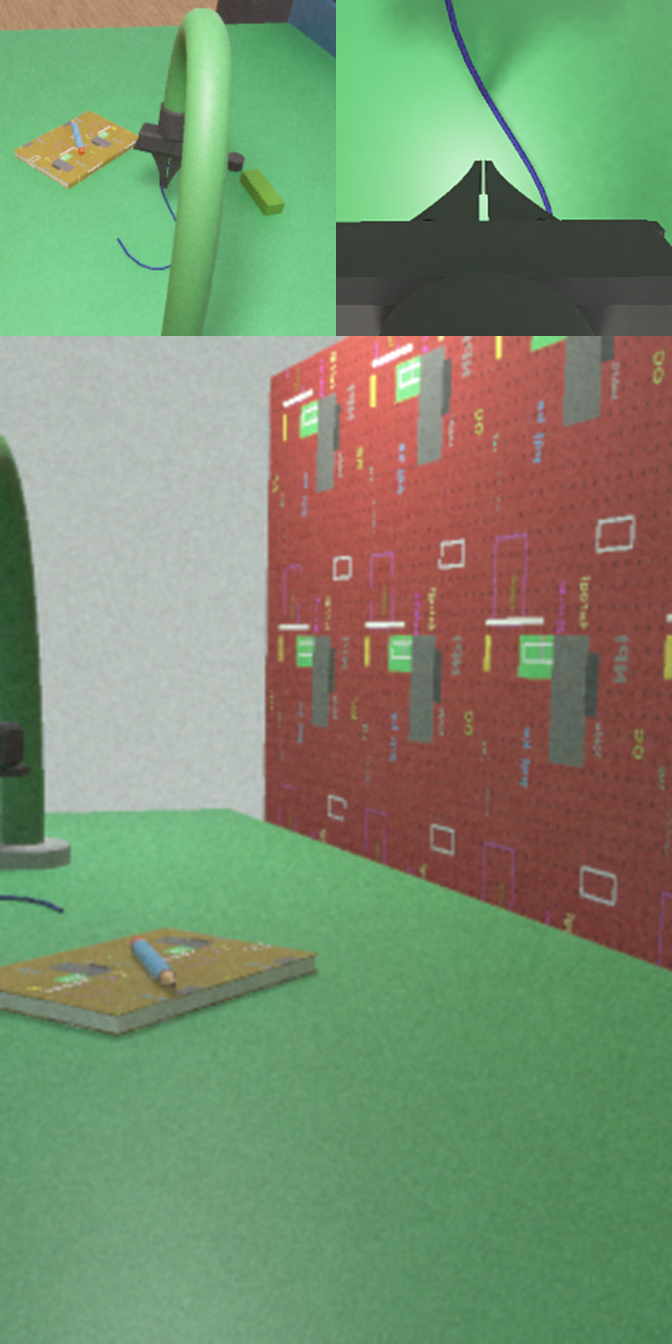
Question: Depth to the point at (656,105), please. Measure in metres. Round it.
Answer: 0.22 m

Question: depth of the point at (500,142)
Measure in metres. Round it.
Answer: 0.22 m

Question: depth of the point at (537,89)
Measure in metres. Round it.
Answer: 0.21 m

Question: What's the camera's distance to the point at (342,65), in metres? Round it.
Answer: 0.19 m

